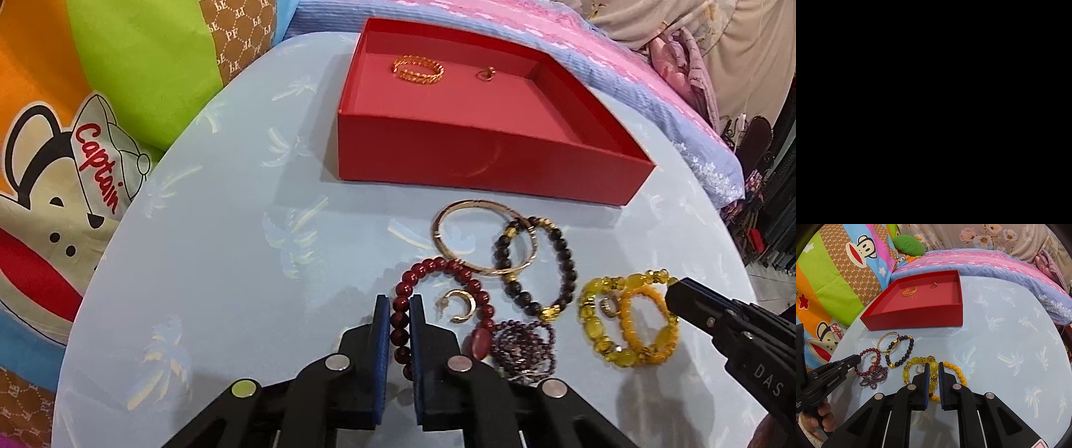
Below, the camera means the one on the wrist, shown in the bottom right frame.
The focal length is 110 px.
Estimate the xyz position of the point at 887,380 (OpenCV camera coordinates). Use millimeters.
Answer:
(-80, 75, 160)

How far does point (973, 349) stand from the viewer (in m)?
0.167

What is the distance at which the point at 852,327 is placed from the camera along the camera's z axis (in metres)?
0.300

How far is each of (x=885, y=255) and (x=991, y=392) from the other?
73.7 centimetres

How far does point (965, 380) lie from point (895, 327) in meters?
0.184

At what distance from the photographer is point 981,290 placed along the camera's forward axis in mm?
286

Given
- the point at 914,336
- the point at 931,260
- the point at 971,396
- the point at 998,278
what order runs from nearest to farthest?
the point at 971,396 < the point at 914,336 < the point at 998,278 < the point at 931,260

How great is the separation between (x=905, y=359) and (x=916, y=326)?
7.4 centimetres

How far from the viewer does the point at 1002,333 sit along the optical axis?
17.4cm

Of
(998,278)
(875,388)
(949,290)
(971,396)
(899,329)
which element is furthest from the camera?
(998,278)

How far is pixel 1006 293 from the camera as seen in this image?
0.861ft

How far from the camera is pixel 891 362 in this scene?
0.182m

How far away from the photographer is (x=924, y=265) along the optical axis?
0.486 m

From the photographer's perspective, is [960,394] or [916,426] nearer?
[960,394]

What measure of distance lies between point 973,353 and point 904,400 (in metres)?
0.133

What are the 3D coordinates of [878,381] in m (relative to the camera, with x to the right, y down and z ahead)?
(-0.095, 0.076, 0.155)

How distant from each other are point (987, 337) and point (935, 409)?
0.480 feet

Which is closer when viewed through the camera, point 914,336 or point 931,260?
point 914,336

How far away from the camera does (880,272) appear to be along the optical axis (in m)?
0.432

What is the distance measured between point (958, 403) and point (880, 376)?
154mm

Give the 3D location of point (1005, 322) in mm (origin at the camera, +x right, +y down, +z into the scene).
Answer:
(150, -30, 190)

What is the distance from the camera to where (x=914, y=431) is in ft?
0.329

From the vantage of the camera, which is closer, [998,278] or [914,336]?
[914,336]
